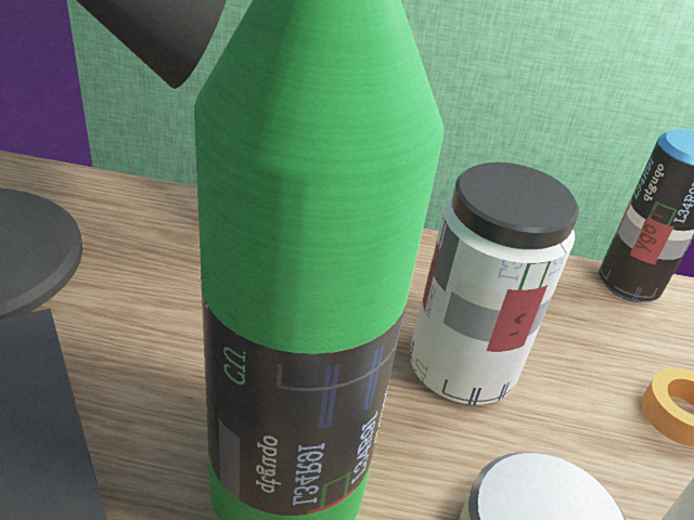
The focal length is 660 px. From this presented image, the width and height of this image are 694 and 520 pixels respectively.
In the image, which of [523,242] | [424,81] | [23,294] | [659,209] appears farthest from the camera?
[659,209]

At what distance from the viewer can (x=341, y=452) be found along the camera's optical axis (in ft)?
0.978

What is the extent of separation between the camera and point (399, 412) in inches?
16.81

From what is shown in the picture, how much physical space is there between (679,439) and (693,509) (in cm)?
15.3

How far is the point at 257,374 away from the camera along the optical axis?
0.260 m

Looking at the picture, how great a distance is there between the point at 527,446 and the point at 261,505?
7.23 inches

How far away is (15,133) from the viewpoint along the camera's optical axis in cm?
225.7

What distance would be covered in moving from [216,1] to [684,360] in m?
0.411

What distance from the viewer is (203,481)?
37.4 cm

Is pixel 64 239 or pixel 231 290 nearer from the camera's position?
pixel 231 290

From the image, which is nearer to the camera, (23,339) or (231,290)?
(231,290)

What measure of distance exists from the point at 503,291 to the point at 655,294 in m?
0.229

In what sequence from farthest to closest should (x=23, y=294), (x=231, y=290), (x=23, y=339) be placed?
(x=23, y=294) > (x=23, y=339) > (x=231, y=290)

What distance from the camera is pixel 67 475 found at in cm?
33.3

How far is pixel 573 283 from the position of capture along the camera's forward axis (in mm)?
551

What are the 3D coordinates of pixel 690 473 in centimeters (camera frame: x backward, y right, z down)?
(-41.4, 21.5, 13.4)

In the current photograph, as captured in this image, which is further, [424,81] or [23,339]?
[23,339]

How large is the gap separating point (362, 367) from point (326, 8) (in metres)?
0.139

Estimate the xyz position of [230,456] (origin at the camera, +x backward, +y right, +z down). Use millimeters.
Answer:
(-307, -54, 91)

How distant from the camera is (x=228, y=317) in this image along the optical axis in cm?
25.2

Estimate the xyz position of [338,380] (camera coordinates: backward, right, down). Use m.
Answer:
(-0.263, -0.003, 0.048)

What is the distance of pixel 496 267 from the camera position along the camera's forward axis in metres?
0.360

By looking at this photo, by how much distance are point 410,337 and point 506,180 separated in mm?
150
